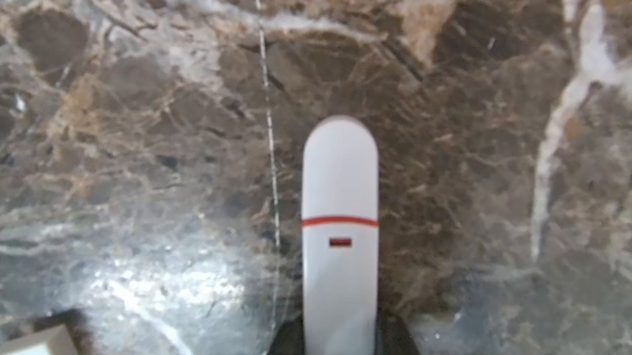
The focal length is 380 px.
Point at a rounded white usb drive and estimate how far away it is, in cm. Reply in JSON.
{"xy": [340, 229], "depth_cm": 8.7}
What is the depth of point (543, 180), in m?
0.09
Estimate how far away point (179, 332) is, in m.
0.10
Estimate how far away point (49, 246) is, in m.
0.10
